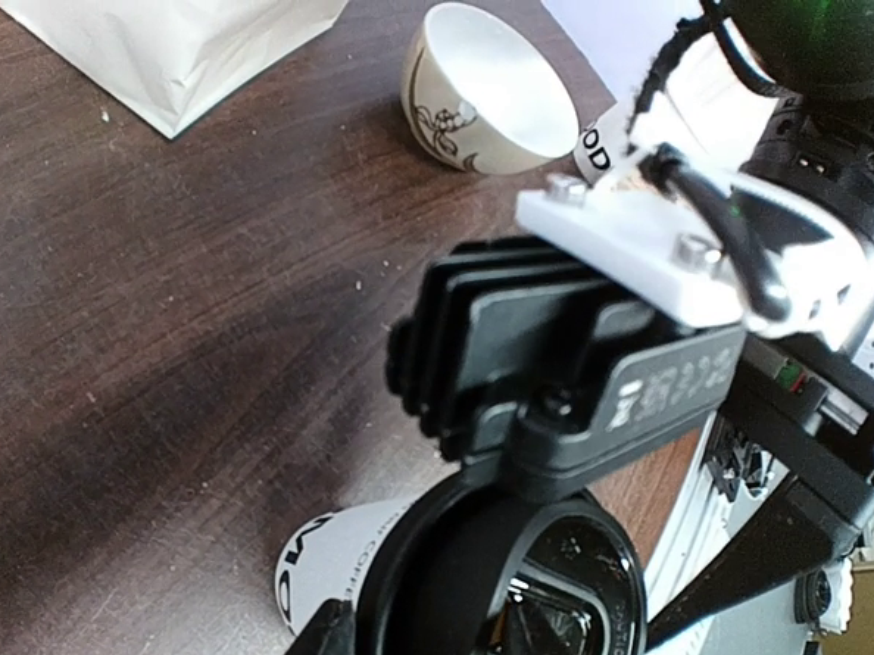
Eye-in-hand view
Hand cam up/down from the tool axis for the patterned white bowl @ (484,89)	up
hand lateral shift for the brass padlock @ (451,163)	not visible
